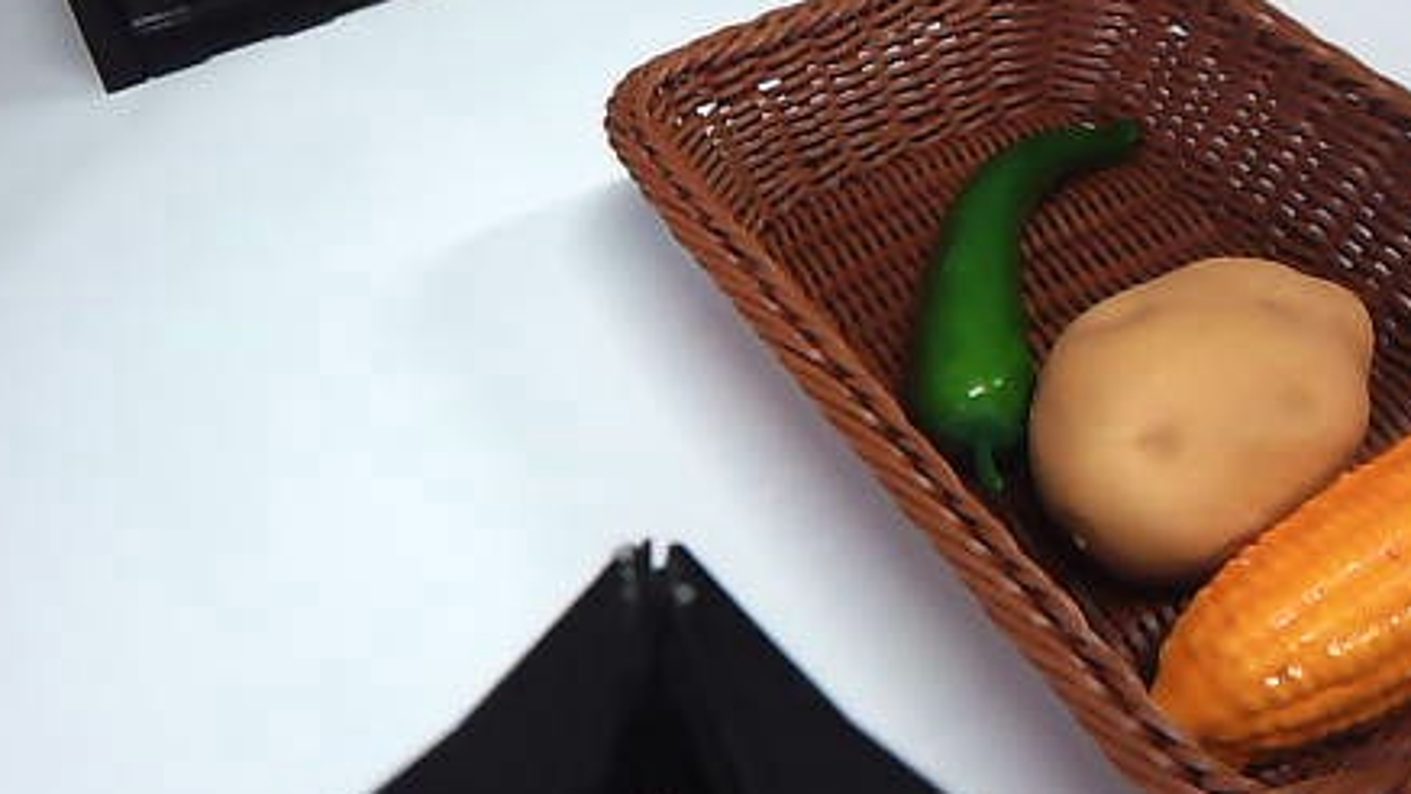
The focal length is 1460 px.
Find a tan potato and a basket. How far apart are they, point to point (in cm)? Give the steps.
Tan potato: at (1199, 401), depth ≈ 31.9 cm
Basket: at (799, 143), depth ≈ 46.6 cm
Offset across the image ≈ 10.2 cm
Depth offset = 46.6 − 31.9 = 14.7 cm
Straight-line distance = √(offset across the image² + depth offset²) = √(10.2² + 14.7²) = 17.9 cm
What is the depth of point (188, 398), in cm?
45.0
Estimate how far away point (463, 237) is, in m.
0.494
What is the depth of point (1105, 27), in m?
0.477
